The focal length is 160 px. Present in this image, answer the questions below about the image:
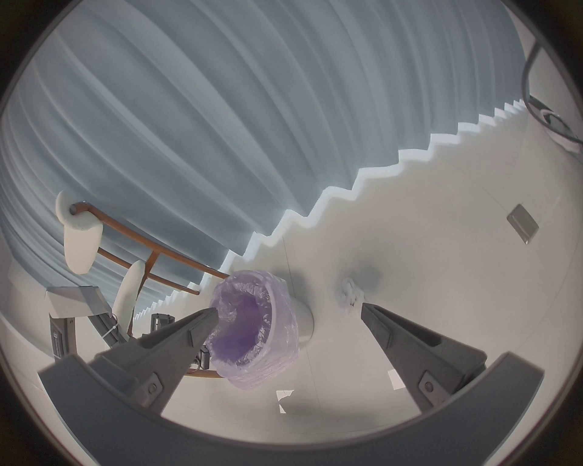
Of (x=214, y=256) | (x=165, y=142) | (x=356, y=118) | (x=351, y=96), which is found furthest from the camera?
(x=214, y=256)

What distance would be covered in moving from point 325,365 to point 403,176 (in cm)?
73.2

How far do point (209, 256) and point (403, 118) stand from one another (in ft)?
3.54

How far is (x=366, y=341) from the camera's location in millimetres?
340

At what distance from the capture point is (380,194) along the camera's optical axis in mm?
564

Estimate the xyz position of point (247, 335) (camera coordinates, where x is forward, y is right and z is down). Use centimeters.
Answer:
(34.9, -11.1, 26.1)

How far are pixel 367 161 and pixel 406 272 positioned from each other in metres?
0.47

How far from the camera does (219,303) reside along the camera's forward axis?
358mm

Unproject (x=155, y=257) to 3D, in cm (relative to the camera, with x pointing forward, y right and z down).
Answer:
(45.3, -48.7, 8.6)

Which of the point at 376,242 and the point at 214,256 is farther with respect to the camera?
the point at 214,256

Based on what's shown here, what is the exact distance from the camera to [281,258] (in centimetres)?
66.0

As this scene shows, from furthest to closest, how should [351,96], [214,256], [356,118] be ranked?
[214,256] → [356,118] → [351,96]

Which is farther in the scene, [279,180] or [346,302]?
[279,180]

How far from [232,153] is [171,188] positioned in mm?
257

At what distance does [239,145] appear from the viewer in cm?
46.4

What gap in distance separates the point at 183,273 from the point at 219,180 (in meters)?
0.62

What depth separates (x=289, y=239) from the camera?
0.70 meters

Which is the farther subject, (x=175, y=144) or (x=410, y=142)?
(x=410, y=142)

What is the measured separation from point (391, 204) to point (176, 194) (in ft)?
2.60

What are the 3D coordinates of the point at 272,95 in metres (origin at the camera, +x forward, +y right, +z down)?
(0.379, -0.056, -0.416)

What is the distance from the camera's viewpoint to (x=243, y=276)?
0.34 meters

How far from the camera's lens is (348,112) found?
17.40 inches

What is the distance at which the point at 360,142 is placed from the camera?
528 millimetres
